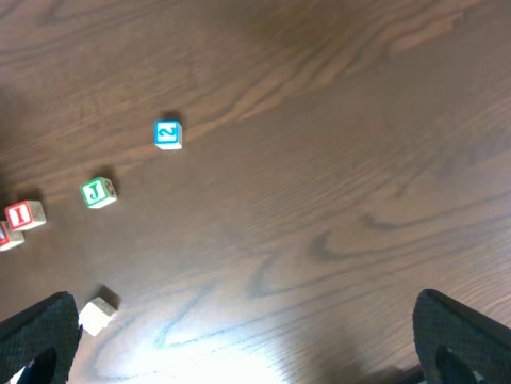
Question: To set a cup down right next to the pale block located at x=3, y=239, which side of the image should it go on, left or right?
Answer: left

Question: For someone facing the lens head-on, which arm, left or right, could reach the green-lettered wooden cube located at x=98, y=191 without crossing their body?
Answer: right

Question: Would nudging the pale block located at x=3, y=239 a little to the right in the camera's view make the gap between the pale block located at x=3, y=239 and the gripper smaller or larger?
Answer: smaller

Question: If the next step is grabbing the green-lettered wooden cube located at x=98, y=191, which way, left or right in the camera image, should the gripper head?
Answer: left

